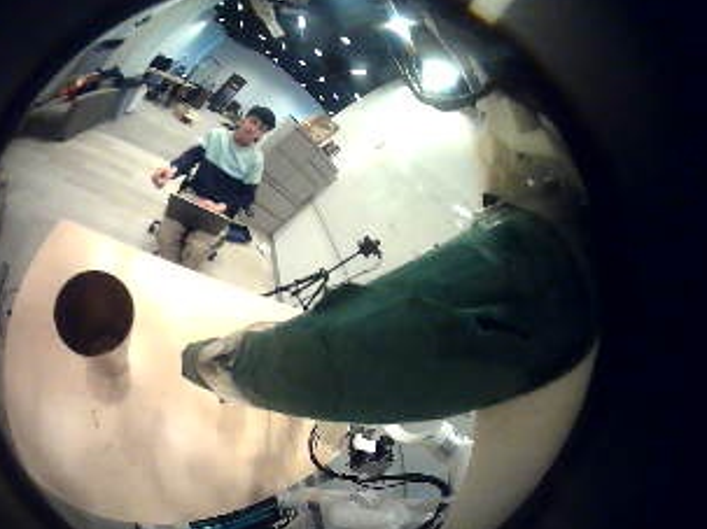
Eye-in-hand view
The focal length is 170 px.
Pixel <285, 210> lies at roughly 2.23m from the camera.
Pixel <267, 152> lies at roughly 1.58m from the camera.
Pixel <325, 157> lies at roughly 1.93m from the camera.
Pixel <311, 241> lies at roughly 1.96m from the camera.
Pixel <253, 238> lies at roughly 2.01m from the camera.
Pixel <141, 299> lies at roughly 0.20m from the camera.
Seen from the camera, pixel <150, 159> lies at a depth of 0.92m.
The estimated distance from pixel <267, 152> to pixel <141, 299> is 1.93m.
